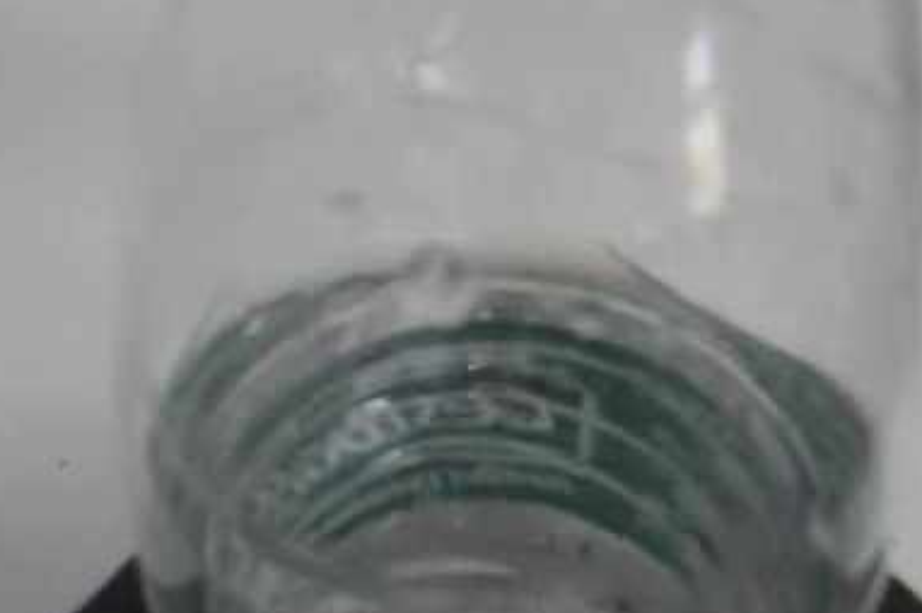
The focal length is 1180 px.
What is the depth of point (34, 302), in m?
0.26
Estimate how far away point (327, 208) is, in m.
0.30
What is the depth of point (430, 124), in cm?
33.5
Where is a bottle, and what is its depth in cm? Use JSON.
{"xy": [401, 235], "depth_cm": 28.9}
